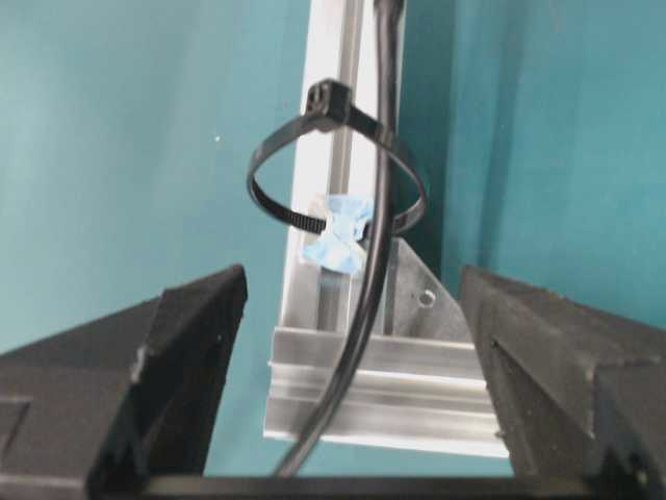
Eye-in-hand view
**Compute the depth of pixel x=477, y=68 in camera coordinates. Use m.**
~0.244 metres

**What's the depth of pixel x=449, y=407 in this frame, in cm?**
~18.7 centimetres

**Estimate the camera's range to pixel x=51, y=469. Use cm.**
~7.8 centimetres

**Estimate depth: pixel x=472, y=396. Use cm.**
~18.8 centimetres

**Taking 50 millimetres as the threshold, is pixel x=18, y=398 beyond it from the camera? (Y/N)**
Y

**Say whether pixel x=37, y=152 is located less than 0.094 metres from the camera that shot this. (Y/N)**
N

